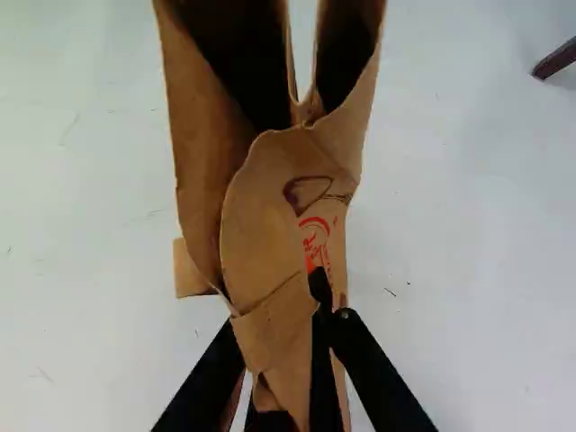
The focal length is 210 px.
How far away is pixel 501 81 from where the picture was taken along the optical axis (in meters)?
0.472

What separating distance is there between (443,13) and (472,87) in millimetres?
194

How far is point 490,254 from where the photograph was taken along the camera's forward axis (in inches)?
17.79

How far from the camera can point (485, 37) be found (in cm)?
47.7

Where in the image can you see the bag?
(271, 211)

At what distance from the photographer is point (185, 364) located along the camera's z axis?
0.444m

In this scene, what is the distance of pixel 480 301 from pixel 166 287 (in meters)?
0.661

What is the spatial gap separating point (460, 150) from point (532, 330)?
0.411 metres

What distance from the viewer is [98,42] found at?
47.9 centimetres

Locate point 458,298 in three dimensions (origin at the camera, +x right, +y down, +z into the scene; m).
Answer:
(0.343, 0.153, 0.448)

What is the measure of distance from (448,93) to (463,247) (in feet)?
1.125

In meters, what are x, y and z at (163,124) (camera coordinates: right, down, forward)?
(-0.290, -0.222, 0.470)

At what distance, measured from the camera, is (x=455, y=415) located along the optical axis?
437mm

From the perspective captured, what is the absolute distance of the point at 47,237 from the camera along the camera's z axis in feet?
1.505

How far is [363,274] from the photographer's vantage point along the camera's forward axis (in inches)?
17.80
